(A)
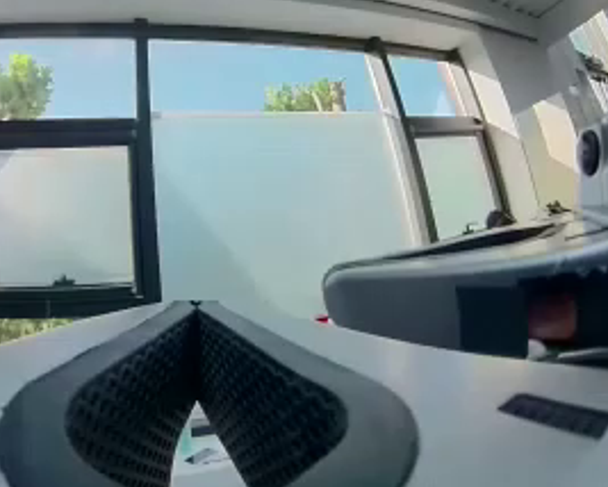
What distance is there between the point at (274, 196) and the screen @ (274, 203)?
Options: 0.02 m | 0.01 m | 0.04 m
0.04 m
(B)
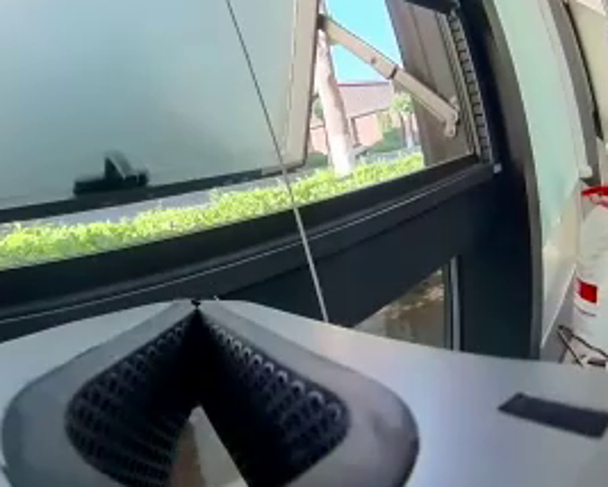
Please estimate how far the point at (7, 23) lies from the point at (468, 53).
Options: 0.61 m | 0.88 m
0.61 m
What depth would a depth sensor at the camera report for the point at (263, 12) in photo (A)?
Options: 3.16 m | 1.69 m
1.69 m
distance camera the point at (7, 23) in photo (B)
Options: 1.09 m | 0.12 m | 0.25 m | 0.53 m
0.25 m
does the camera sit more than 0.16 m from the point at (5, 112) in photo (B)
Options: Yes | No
Yes
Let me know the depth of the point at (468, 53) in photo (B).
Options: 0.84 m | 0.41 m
0.41 m
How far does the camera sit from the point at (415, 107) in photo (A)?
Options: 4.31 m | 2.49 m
2.49 m
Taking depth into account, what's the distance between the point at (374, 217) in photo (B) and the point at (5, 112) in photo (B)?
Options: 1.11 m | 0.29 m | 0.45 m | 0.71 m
0.45 m
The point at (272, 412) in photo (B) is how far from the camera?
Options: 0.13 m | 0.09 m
0.09 m
